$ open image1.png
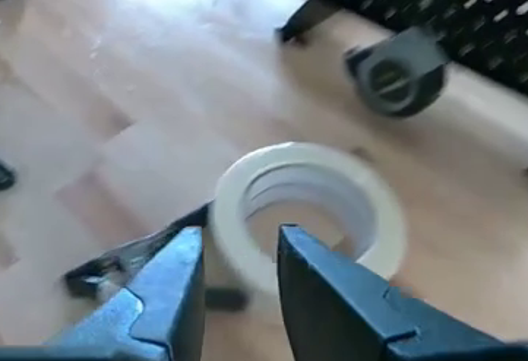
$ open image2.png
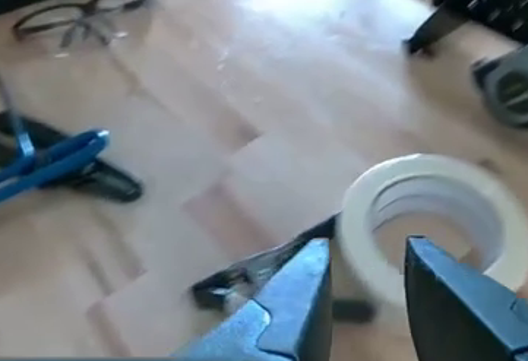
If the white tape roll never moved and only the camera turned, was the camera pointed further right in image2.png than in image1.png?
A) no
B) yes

A

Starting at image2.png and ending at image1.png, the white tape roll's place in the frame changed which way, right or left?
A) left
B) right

A

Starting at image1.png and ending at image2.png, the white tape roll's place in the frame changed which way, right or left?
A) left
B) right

B

